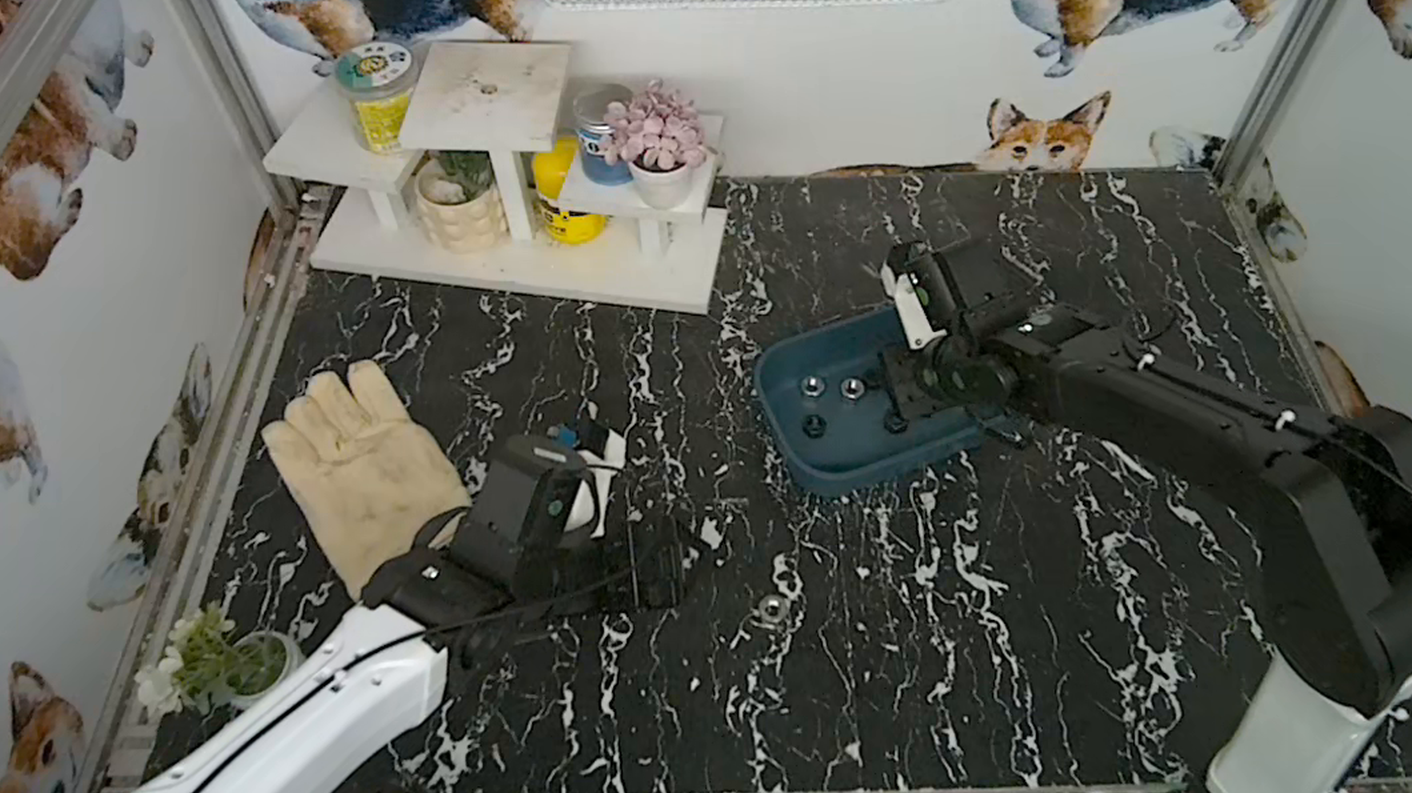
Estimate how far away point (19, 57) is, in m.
0.754
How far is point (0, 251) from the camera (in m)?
0.762
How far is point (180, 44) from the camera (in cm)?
104.9
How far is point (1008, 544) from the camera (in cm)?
93.4
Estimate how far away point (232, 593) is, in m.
0.912
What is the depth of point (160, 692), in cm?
73.1
